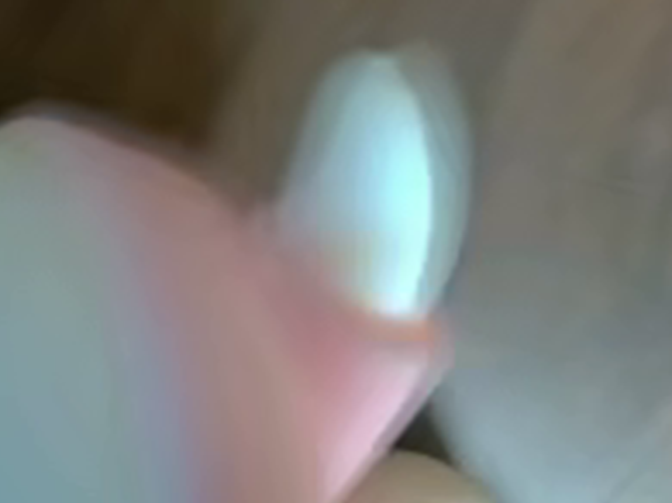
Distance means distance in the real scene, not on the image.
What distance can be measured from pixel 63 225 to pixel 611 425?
66 mm

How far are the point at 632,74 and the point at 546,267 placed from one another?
0.060 feet

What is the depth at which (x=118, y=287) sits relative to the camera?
0.217 ft

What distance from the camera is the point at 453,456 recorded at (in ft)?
0.365

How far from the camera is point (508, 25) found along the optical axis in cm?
10.4

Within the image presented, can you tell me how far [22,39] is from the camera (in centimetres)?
9.4

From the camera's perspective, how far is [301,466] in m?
0.073

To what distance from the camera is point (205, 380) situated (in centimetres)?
6.7

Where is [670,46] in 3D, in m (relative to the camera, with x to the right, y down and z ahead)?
(0.028, -0.017, 0.107)

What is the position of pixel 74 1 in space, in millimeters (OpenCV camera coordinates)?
(-22, -21, 94)

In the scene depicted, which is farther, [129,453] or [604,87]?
[604,87]

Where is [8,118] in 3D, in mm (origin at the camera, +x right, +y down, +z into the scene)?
(-28, -12, 95)

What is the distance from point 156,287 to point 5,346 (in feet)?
0.034

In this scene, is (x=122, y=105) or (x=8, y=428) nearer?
(x=8, y=428)

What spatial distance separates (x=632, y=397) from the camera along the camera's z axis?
0.114 meters

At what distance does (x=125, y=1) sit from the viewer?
95 millimetres

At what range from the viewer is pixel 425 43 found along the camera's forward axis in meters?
0.102

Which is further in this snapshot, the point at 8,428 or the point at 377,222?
the point at 377,222

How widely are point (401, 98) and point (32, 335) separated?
49 millimetres

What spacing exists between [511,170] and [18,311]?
5.6cm
